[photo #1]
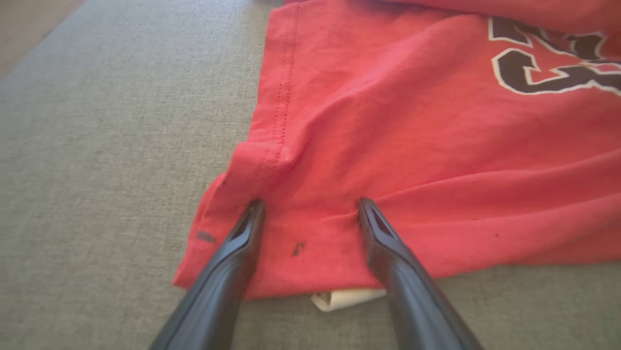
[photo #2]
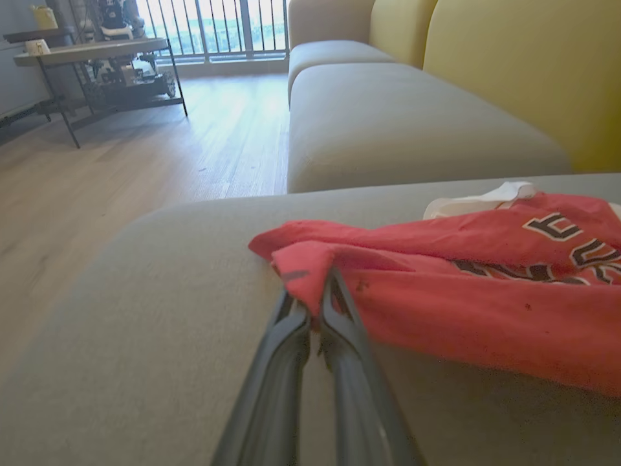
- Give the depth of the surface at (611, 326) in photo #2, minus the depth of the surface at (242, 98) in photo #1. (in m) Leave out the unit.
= 0.028
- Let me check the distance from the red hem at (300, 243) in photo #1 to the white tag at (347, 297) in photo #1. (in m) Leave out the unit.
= 0.025
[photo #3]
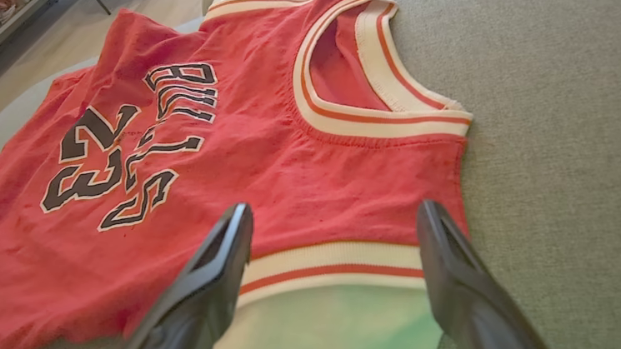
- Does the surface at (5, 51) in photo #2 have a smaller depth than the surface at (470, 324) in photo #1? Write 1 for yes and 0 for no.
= 0
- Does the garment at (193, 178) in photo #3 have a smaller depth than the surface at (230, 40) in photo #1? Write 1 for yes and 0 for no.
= 0
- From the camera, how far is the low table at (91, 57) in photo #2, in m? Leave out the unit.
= 1.542
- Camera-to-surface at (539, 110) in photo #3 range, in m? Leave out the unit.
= 0.190
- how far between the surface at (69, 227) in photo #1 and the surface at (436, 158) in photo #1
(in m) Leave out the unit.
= 0.161
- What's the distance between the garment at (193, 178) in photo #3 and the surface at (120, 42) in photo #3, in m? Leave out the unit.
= 0.192
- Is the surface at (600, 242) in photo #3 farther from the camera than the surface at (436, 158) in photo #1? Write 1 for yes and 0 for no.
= 1
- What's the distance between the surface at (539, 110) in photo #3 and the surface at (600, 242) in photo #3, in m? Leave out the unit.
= 0.069
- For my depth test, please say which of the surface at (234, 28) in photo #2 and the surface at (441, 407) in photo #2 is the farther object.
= surface at (234, 28) in photo #2
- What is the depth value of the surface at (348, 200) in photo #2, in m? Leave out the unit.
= 0.394
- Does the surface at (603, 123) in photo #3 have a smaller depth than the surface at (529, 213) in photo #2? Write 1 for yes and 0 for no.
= 1
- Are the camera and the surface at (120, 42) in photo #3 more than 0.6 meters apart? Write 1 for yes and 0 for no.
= 0
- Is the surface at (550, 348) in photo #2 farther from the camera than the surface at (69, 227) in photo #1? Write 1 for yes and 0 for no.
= 1
